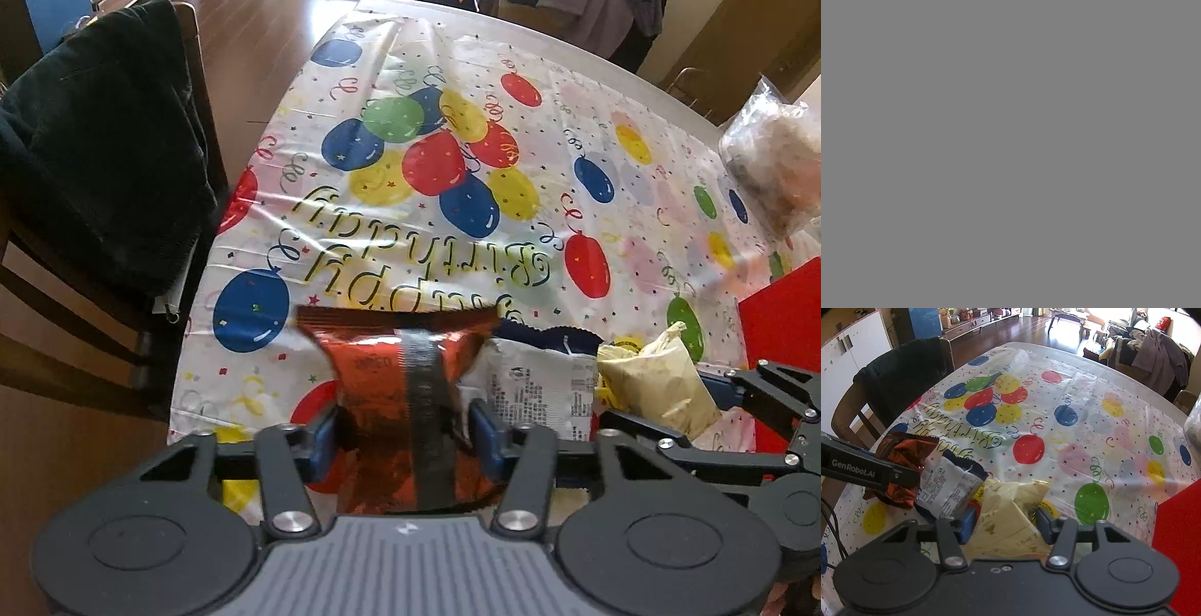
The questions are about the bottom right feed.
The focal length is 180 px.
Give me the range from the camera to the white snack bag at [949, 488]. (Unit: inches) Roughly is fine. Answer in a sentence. The distance from the camera to the white snack bag at [949, 488] is 7 inches.
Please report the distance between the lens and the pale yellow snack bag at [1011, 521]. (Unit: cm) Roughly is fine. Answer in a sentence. The camera is separated from the pale yellow snack bag at [1011, 521] by 11 centimetres.
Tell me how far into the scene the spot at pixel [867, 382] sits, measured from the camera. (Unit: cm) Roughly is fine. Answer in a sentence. The estimated depth of the spot at pixel [867, 382] from the camera is 32 centimetres.
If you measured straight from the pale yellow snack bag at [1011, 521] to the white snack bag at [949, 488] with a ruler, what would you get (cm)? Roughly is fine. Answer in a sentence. A straight line from the pale yellow snack bag at [1011, 521] to the white snack bag at [949, 488] would be 8 centimetres long.
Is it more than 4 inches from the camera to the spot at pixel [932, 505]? yep
